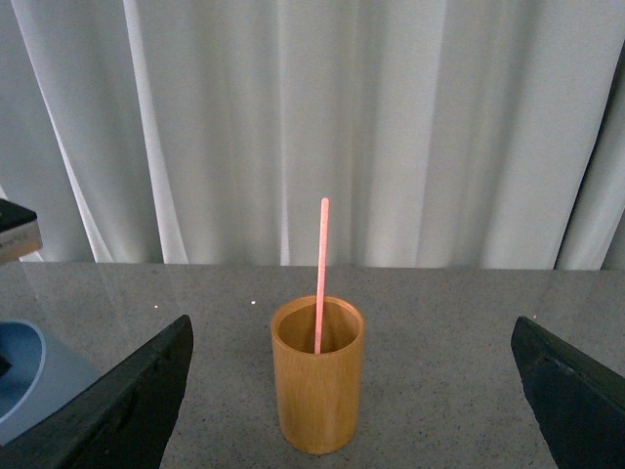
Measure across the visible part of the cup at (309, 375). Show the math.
True size ~ 7.3 cm
Edges: (275, 375), (360, 375)
Size in pixels = 360 - 275 = 85 px
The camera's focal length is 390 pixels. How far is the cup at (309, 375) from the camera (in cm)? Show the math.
Distance from the camera = focal length * true size / size in pixels = 390 * 7.3 / 85 = 33.5 cm
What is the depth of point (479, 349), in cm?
48.7
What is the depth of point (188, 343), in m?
0.099
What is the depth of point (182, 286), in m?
0.607
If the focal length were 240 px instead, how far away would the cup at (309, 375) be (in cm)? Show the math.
Distance from the camera = focal length * true size / size in pixels = 240 * 7.3 / 85 = 20.6 cm
